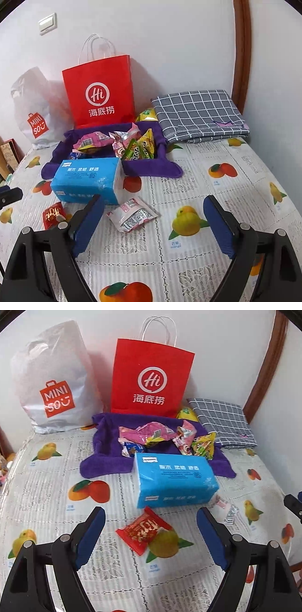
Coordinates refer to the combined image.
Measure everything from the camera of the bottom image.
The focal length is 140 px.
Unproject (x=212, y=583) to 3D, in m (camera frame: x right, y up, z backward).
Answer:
(0.104, -0.199, -0.154)

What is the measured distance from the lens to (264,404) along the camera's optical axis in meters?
0.533

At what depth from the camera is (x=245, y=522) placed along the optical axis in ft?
0.824

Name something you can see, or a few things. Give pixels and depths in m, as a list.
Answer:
- blue tissue pack [174, 480]: 0.233 m
- purple cloth [107, 458]: 0.270 m
- red snack packet [144, 530]: 0.196 m
- white plastic bag [56, 386]: 0.267 m
- red paper bag [151, 382]: 0.369 m

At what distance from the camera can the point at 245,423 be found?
58.8 cm

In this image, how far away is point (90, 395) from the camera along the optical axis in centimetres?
33.7

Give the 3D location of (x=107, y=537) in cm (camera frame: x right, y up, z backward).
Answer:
(-6.9, -11.9, -19.4)

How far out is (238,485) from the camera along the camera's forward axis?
33.9 cm

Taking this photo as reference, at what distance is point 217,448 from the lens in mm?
388

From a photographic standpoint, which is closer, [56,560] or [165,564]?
[56,560]

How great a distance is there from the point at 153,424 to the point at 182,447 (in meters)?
0.097

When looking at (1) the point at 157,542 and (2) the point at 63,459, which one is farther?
(2) the point at 63,459

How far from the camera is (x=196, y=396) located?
54.5 cm

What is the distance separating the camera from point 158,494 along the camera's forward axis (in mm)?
226

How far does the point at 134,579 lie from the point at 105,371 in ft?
1.791

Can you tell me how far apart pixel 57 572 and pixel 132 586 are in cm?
16.6

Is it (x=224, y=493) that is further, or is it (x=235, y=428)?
(x=235, y=428)

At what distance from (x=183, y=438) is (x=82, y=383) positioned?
0.994ft
